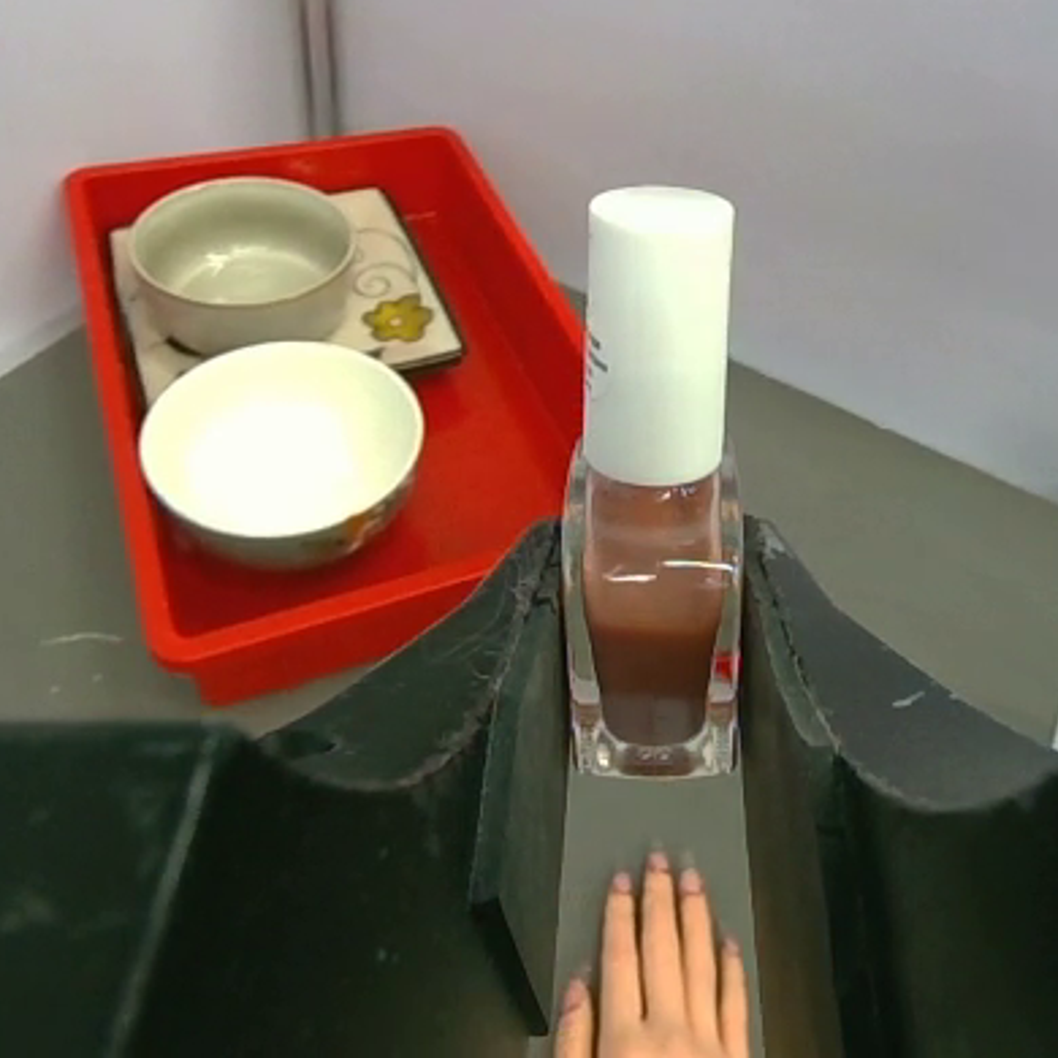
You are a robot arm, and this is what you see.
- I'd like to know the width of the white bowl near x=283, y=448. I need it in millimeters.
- About 151 millimeters across.
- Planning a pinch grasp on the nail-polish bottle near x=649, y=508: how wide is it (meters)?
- About 0.019 meters across.
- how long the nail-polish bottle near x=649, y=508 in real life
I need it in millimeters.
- I make the nail-polish bottle near x=649, y=508 about 70 millimeters.
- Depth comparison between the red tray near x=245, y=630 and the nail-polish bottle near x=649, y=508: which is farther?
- The more distant is the red tray.
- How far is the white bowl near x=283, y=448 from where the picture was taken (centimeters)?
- Depth: 63.9 centimeters.
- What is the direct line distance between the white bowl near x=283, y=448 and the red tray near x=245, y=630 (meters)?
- About 0.154 meters apart.
